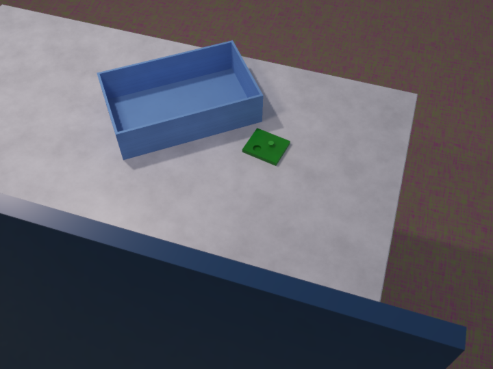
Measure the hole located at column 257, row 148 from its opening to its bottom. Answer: 0.6 cm
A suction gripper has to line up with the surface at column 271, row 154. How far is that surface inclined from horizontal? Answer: 0°
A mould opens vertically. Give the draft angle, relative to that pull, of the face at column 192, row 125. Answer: 0°
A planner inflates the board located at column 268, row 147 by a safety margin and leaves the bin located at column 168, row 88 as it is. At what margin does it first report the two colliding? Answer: 2.1 cm
